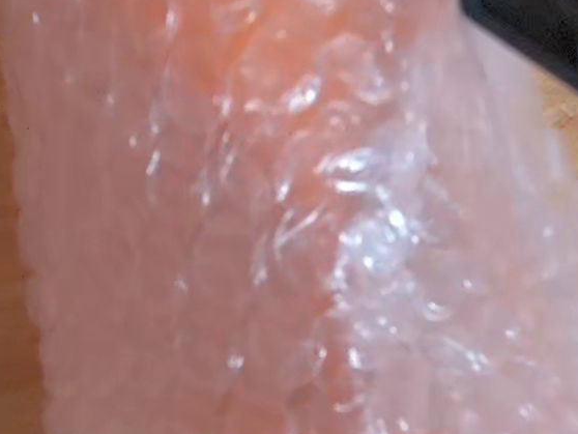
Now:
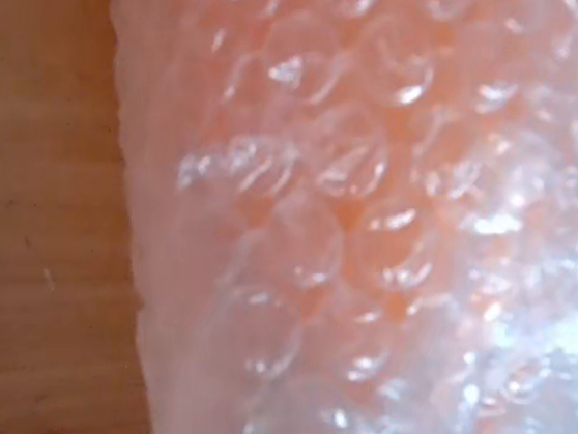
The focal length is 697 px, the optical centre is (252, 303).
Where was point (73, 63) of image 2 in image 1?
out of view
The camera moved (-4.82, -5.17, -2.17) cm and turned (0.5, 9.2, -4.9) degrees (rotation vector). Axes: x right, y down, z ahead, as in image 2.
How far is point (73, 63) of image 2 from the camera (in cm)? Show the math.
Match in image 1: out of view, so can't triangulate
Depth ≈ 13.5 cm
